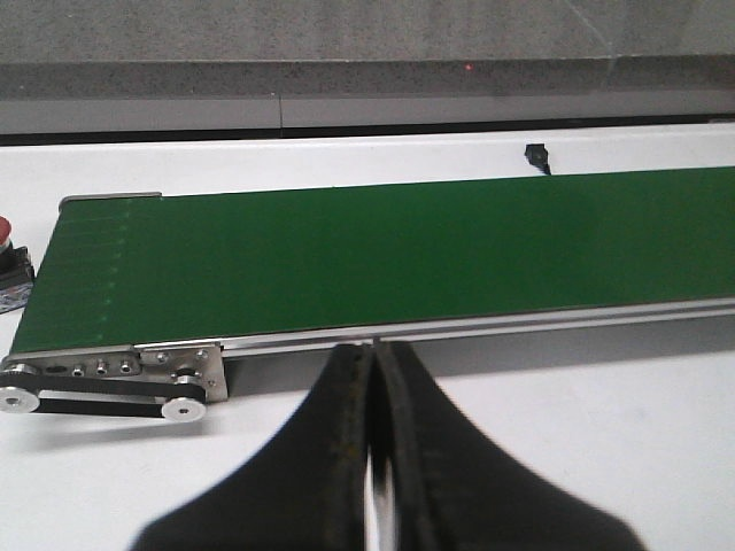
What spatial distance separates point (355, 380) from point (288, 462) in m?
0.030

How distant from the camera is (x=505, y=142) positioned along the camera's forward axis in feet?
2.176

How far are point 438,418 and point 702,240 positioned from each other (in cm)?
44.6

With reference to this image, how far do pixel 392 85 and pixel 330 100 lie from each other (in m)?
0.071

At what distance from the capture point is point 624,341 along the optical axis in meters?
0.465

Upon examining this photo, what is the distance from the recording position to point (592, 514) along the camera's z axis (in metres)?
0.061

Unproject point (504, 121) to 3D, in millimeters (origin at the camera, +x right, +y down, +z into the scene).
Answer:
(164, -155, 678)

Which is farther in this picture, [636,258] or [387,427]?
[636,258]

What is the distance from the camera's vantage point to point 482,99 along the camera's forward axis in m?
0.650

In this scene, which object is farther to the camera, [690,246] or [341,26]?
[341,26]

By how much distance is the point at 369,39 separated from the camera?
0.622 meters

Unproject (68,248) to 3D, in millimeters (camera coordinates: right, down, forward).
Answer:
(-221, -1, 419)

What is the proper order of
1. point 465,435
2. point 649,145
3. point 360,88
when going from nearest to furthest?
point 465,435, point 360,88, point 649,145

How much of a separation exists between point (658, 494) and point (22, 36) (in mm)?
703

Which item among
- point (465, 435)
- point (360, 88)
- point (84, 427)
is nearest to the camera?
point (465, 435)

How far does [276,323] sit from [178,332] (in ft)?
0.206

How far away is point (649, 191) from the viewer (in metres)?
0.493

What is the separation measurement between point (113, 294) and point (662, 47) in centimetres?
62.4

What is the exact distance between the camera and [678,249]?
443mm

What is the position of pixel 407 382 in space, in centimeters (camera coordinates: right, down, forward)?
(0.7, 2.3, 9.9)

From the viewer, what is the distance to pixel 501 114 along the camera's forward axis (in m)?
0.668

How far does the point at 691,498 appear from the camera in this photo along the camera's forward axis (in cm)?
37.4

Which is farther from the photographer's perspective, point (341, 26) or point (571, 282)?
point (341, 26)
